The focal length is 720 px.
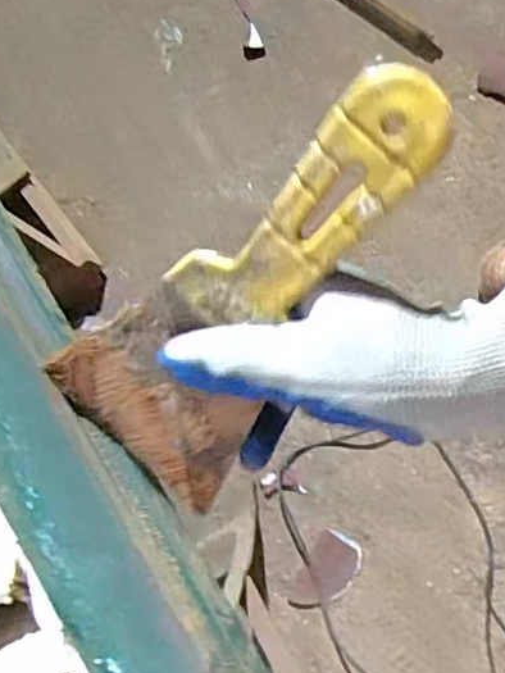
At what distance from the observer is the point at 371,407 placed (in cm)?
25.5

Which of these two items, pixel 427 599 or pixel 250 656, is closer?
pixel 250 656

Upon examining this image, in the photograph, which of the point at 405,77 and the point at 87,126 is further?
the point at 87,126

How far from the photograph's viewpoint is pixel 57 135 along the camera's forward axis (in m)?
1.258

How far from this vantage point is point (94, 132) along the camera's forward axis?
126.8 cm

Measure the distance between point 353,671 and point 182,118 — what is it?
95.5cm

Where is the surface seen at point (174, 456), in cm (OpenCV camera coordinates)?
(-3.4, 5.3, 32.2)

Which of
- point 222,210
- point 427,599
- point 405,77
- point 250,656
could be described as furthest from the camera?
point 222,210

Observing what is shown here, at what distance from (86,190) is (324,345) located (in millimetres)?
1066

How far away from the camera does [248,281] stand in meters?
0.275

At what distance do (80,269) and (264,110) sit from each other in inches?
16.76

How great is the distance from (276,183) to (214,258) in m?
0.987

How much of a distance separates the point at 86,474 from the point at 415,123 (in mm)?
200

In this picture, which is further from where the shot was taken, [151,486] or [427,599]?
[427,599]

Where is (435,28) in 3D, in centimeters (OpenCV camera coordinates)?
(30.7, -51.7, 118.8)

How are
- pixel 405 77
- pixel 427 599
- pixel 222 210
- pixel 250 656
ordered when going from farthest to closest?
pixel 222 210, pixel 427 599, pixel 250 656, pixel 405 77

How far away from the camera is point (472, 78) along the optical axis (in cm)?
119.2

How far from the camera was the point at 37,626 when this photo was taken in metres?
0.317

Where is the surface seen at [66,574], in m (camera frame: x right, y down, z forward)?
(-0.079, 0.102, 0.313)

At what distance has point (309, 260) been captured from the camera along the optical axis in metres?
0.262

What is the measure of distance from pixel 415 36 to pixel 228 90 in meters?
0.335

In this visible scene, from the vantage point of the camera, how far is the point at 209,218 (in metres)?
1.225

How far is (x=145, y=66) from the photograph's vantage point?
1283 millimetres
